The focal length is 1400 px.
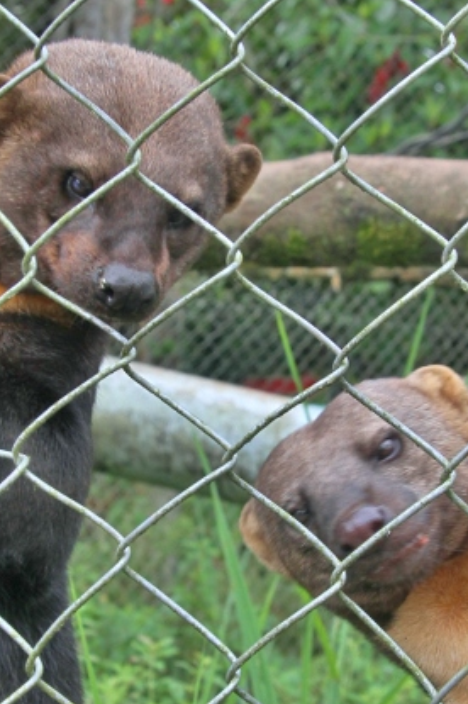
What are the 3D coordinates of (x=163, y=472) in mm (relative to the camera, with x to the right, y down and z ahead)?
(-215, 368, 4288)

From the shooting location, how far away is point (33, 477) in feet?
5.63

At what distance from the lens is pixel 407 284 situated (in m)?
5.90

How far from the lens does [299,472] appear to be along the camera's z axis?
9.52ft

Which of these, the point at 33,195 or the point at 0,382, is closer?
the point at 0,382

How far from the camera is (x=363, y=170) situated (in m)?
4.19

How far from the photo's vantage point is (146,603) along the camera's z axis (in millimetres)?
6545

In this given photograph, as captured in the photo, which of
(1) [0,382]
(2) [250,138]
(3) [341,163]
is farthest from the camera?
(2) [250,138]

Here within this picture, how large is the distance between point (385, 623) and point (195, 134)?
1095mm

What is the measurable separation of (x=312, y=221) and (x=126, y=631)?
213 centimetres

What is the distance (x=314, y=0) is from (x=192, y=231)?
5.05 meters

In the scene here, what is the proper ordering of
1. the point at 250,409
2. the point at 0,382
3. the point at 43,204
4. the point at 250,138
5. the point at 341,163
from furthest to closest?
1. the point at 250,138
2. the point at 250,409
3. the point at 43,204
4. the point at 0,382
5. the point at 341,163

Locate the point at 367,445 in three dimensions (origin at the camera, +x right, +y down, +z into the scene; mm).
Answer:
(272, 190, 2856)

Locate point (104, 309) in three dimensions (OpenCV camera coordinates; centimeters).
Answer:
(-23, -7, 245)

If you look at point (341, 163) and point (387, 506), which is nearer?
point (341, 163)

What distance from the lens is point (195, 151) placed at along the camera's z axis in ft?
9.80

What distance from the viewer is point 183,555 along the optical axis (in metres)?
6.49

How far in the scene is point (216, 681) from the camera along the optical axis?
453 centimetres

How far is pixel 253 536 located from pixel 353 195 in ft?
4.40

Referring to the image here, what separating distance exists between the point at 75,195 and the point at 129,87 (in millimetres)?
262

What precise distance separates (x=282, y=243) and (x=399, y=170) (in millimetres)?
417

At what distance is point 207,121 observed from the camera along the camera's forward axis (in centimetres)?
309

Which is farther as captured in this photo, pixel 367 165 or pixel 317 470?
pixel 367 165
